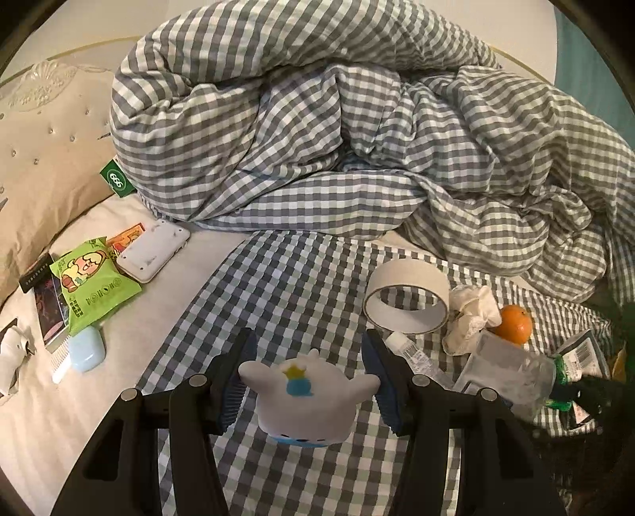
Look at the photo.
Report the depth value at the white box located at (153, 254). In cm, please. 27.3
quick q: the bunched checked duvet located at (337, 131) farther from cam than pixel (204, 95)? Yes
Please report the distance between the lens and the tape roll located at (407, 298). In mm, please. 267
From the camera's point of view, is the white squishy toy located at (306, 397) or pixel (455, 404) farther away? white squishy toy located at (306, 397)
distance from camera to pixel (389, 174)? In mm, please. 287
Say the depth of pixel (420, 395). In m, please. 0.067
